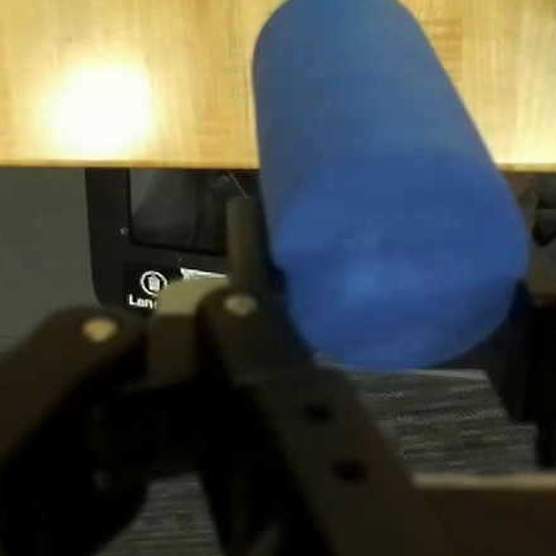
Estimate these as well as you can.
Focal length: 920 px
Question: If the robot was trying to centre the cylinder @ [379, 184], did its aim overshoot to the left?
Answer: yes

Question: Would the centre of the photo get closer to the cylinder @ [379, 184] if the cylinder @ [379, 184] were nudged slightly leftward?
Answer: yes

